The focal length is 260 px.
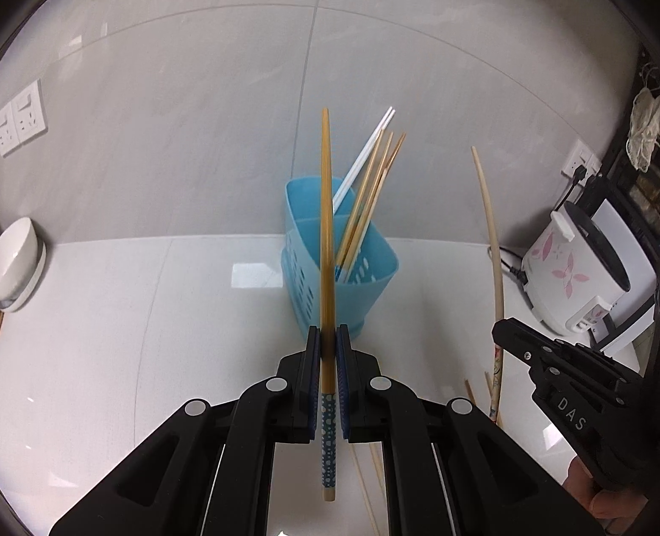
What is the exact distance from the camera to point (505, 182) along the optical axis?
1.211 feet

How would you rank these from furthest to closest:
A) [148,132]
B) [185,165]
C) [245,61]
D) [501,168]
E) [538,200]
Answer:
[538,200] → [501,168] → [185,165] → [148,132] → [245,61]

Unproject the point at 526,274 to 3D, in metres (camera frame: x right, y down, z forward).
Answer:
(0.396, 0.010, 0.418)

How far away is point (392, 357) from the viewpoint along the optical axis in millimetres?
310

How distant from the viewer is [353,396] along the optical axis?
0.241ft

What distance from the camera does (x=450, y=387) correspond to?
29.3 centimetres

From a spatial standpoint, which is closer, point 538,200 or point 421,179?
point 421,179

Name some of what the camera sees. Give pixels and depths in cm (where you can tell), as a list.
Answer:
- blue plastic utensil holder (363, 284)
- brown chopstick (327, 233): 13.4 cm

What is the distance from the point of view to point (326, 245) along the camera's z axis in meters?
0.132

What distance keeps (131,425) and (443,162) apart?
52.9 centimetres

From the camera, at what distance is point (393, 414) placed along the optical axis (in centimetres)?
6.2

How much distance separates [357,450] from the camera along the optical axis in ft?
0.753

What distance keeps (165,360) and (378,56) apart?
42.4cm

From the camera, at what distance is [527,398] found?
288 millimetres

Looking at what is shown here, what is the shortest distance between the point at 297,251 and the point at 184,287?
183mm

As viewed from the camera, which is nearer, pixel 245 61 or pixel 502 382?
pixel 245 61

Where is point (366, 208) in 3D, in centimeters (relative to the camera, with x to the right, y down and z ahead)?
(3.7, -6.1, 26.1)

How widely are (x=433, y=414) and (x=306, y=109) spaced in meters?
0.303
